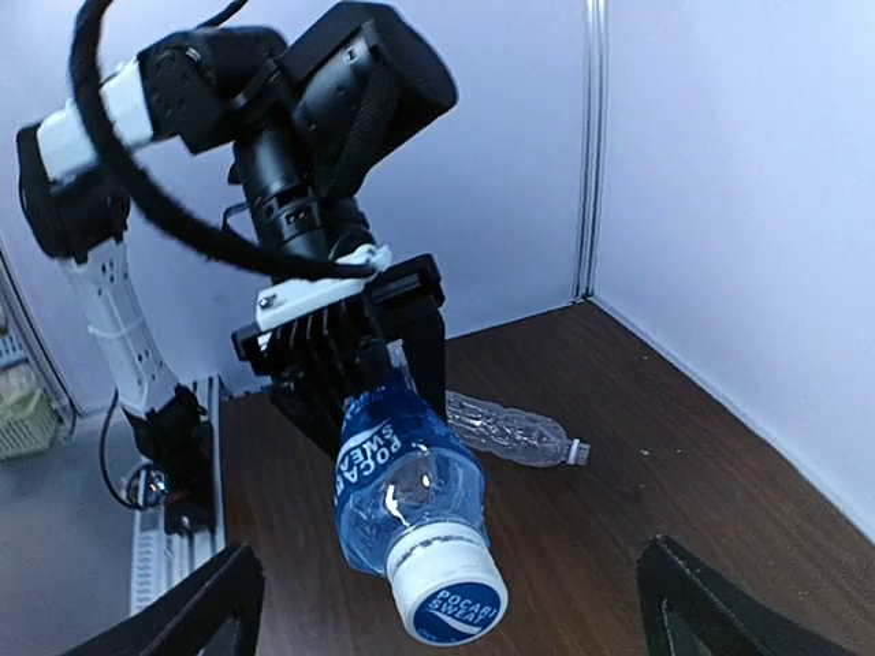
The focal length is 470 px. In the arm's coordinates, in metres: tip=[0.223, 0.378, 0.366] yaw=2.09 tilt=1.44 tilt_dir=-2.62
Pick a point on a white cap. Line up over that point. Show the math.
White cap: pixel (447, 586)
Where the gripper would land: (454, 609)
Error right in the image: about -0.001 m
Error up in the image: about 0.004 m
Image right, in the arm's axes = (cos(yaw), sin(yaw)) = (cos(2.09), sin(2.09)) = (-0.496, 0.868)
Image up, in the arm's axes = (-sin(yaw), cos(yaw)) = (-0.868, -0.496)
Move = error right * image right + error up * image up = -0.001 * (-0.496, 0.868) + 0.004 * (-0.868, -0.496) = (-0.003, -0.003) m
Goal = tip + move = (0.223, 0.378) + (-0.003, -0.003) = (0.220, 0.375) m
Length of the move = sqrt((-0.003)^2 + (-0.003)^2) = 0.004 m
Already lined up (within 0.02 m)? 0.004 < 0.02, so yes
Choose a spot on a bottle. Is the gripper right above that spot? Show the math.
Bottle: pixel (412, 484)
Where the gripper would land: (454, 609)
Error right in the image: about -0.012 m
Error up in the image: about 0.044 m
Image right, in the arm's axes = (cos(yaw), sin(yaw)) = (cos(2.09), sin(2.09)) = (-0.496, 0.868)
Image up, in the arm's axes = (-sin(yaw), cos(yaw)) = (-0.868, -0.496)
Move = error right * image right + error up * image up = -0.012 * (-0.496, 0.868) + 0.044 * (-0.868, -0.496) = (-0.032, -0.032) m
Goal = tip + move = (0.223, 0.378) + (-0.032, -0.032) = (0.191, 0.346) m
Length of the move = sqrt((-0.032)^2 + (-0.032)^2) = 0.045 m
Lined up (within 0.02 m)? 0.045 >= 0.02, so no
